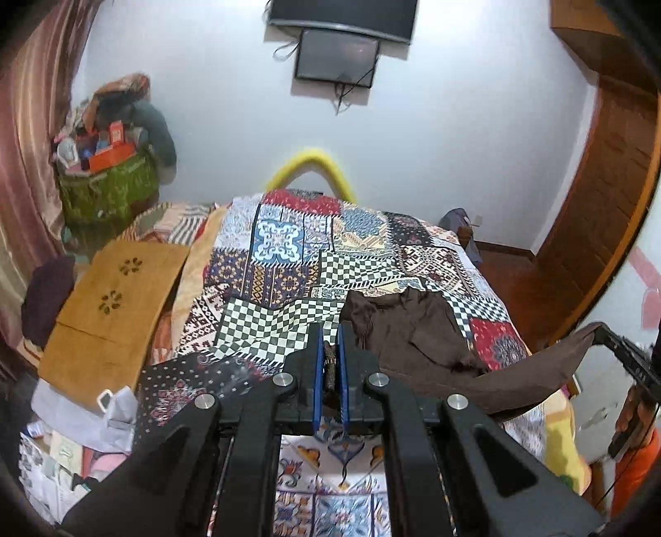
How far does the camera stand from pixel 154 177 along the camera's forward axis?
1.220 m

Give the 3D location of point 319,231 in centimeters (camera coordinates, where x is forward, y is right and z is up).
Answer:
(70.2, -3.2, 9.8)

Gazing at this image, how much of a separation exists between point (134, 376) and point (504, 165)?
84.54 inches

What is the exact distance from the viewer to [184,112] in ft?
3.527

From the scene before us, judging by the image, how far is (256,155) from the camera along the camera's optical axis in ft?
4.320

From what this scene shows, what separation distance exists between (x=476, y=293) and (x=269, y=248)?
560 millimetres

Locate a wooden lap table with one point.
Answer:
[112,306]

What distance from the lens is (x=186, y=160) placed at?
1268 mm

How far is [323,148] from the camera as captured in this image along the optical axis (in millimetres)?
1330

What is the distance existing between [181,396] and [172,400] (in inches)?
0.65

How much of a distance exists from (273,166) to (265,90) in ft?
1.504

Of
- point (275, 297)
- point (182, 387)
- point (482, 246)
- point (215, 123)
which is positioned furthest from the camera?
point (482, 246)

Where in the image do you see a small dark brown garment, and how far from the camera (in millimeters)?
(417,335), 431 millimeters

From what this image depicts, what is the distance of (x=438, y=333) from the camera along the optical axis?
43.5cm

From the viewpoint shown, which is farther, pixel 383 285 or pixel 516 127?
pixel 516 127

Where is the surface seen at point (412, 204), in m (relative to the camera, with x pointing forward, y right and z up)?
(1.603, 0.542, 0.412)

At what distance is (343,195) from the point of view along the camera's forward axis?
149.6cm

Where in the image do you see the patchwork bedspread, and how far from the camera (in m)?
(289, 264), 0.619 m

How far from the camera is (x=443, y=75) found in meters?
1.037

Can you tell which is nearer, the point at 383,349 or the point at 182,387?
the point at 182,387
